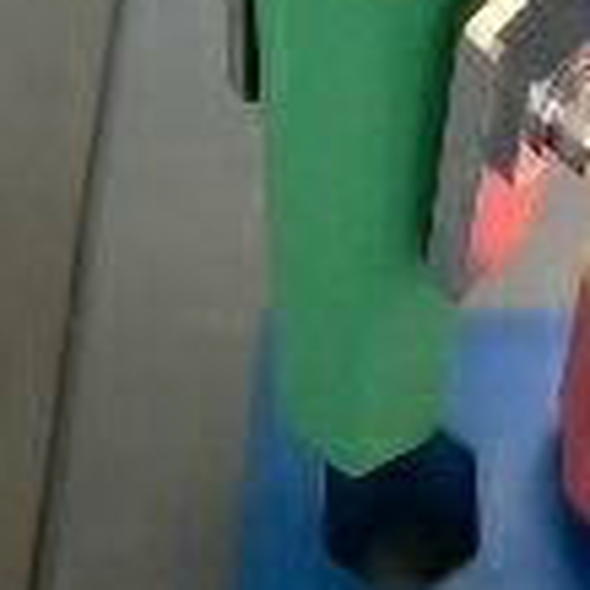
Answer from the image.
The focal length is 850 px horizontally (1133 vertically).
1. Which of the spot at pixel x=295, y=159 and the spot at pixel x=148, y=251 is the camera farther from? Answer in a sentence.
The farther one is the spot at pixel x=148, y=251.
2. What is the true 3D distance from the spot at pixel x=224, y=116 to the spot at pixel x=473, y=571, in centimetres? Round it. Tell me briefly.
About 21 centimetres apart.
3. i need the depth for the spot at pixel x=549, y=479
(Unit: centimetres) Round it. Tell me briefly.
Roughly 22 centimetres from the viewpoint.
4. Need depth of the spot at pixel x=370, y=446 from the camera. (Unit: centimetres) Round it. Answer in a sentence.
I'd estimate 18 centimetres.
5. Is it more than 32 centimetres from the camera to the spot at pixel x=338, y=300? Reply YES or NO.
NO
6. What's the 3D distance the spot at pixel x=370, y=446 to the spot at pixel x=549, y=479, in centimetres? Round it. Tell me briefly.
Just about 6 centimetres.
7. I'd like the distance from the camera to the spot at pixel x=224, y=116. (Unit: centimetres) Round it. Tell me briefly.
Depth: 37 centimetres.
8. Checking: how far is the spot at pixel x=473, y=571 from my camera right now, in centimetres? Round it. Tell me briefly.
Depth: 21 centimetres.
